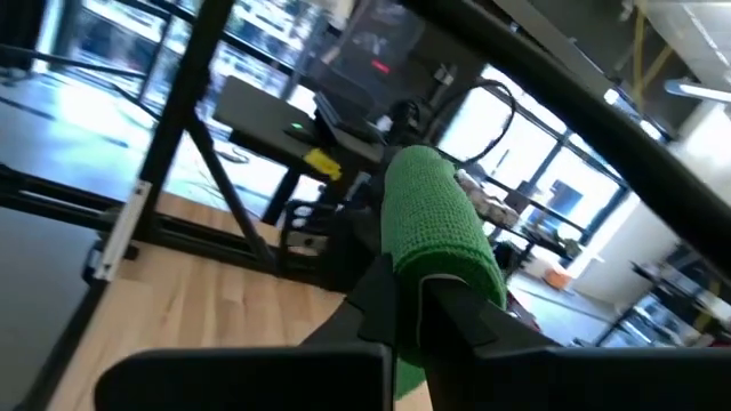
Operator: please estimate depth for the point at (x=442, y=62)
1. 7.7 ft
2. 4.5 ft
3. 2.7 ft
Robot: 2. 4.5 ft
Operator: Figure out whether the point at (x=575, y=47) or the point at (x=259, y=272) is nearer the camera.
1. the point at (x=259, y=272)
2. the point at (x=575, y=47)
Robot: 1. the point at (x=259, y=272)
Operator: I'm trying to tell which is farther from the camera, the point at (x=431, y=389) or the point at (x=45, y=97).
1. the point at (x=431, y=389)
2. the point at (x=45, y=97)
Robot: 2. the point at (x=45, y=97)
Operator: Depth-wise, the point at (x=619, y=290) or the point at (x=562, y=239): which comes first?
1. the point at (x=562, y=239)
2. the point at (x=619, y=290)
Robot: 1. the point at (x=562, y=239)
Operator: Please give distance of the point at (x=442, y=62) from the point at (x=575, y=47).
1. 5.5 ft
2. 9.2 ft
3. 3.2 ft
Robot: 2. 9.2 ft
